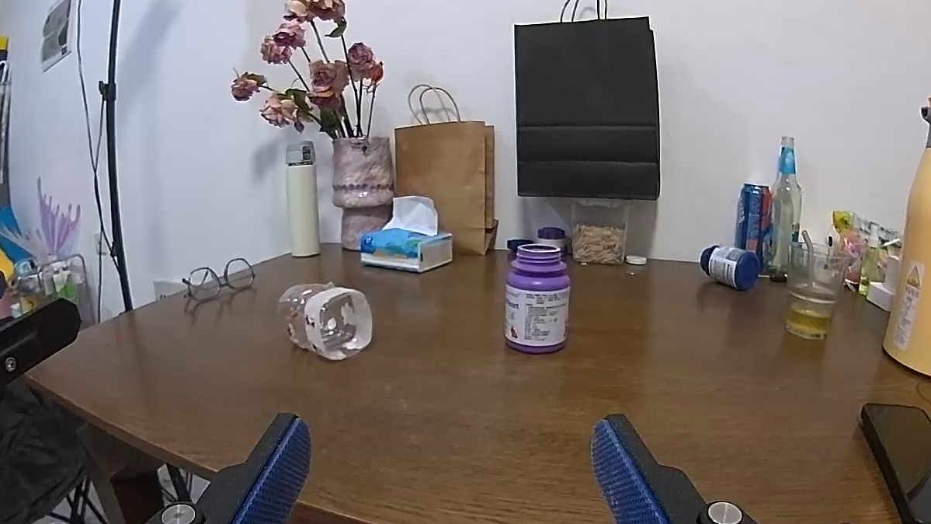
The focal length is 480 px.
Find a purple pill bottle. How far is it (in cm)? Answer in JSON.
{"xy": [538, 284], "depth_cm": 44.3}
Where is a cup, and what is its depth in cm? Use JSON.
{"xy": [814, 270], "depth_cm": 44.8}
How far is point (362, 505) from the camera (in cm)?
25.3
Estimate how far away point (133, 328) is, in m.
0.54
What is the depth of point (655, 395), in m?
0.37
